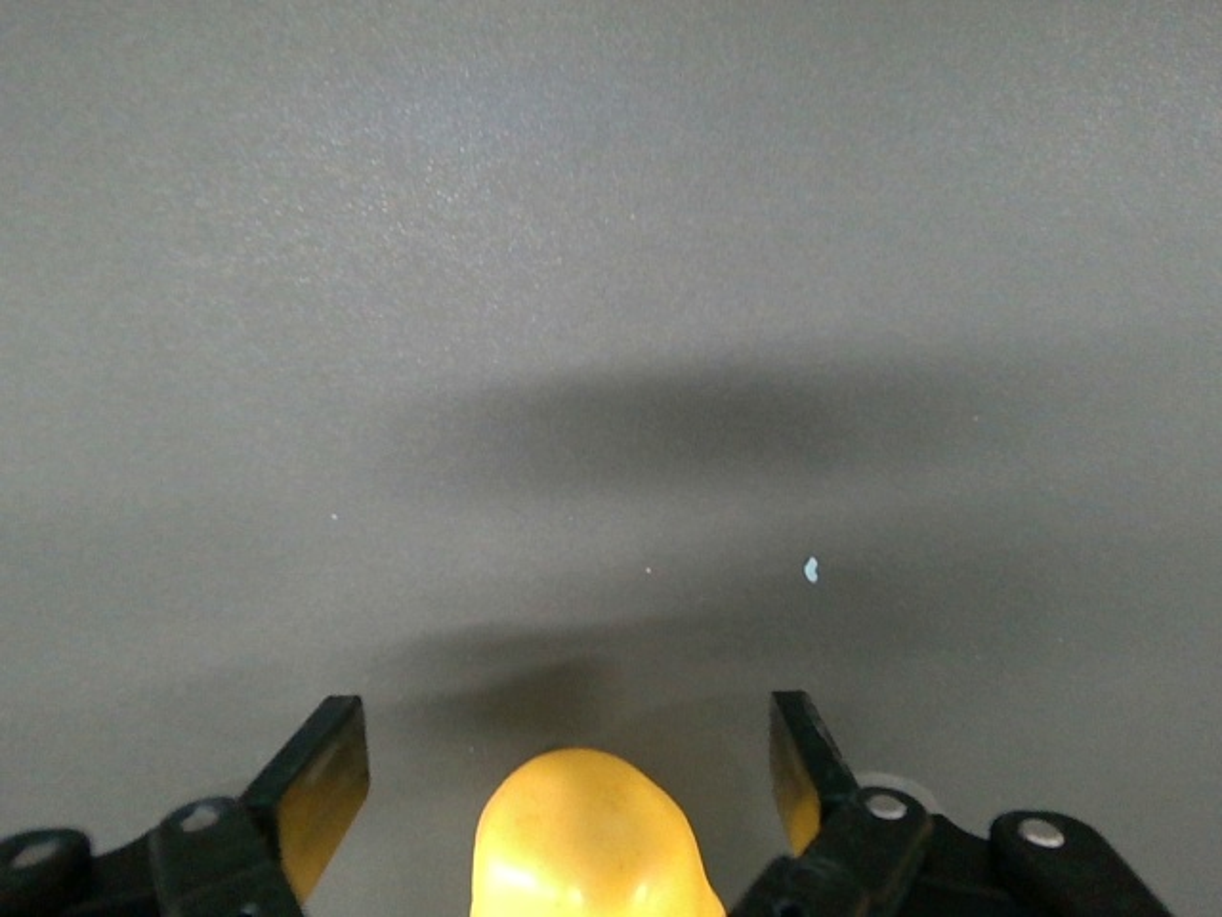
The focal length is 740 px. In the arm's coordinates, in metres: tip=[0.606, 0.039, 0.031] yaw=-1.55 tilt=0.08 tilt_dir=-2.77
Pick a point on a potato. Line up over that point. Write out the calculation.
Potato: at (583, 841)
Where the gripper would land: (575, 674)
Error right in the picture ≈ 0.003 m
Error up in the picture ≈ -0.022 m
Picture right, in the arm's axes = (cos(yaw), sin(yaw)) = (cos(-1.55), sin(-1.55)) = (0.021, -1.000)
Picture up, in the arm's axes = (-sin(yaw), cos(yaw)) = (1.000, 0.021)
Move = error right * picture right + error up * picture up = 0.003 * (0.021, -1.000) + (-0.022) * (1.000, 0.021) = (-0.022, -0.003) m
Target = tip + move = (0.606, 0.039) + (-0.022, -0.003) = (0.584, 0.036) m
Length of the move = sqrt((-0.022)^2 + (-0.003)^2) = 0.022 m
Lined up before the move (within 0.02 m)? 0.022 >= 0.02, so no
